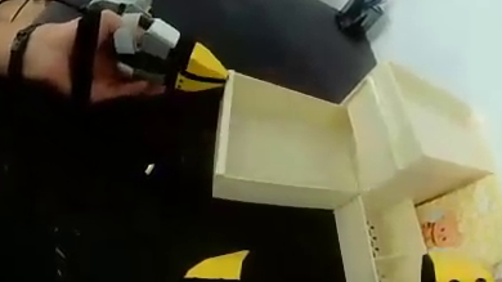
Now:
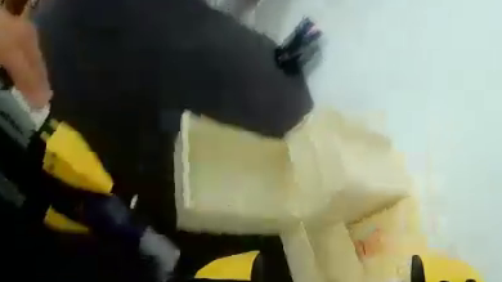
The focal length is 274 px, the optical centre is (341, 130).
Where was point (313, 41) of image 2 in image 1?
[376, 4]
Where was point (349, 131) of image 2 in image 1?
[419, 93]
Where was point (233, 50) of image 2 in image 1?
[288, 16]
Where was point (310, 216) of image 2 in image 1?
[371, 190]
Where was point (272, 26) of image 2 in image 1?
out of view
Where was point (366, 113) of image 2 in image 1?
[436, 80]
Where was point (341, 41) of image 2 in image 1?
[405, 5]
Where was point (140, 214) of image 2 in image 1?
[168, 184]
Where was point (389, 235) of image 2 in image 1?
[465, 218]
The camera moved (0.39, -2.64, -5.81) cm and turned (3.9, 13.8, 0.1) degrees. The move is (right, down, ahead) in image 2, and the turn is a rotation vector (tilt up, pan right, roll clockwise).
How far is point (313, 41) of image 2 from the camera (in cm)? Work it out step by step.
In image 1: (376, 4)
Lens distortion: too large to triangulate
Depth ≈ 72.8 cm
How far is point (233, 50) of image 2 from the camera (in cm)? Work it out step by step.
In image 1: (288, 16)
Lens distortion: too large to triangulate
Depth ≈ 58.7 cm
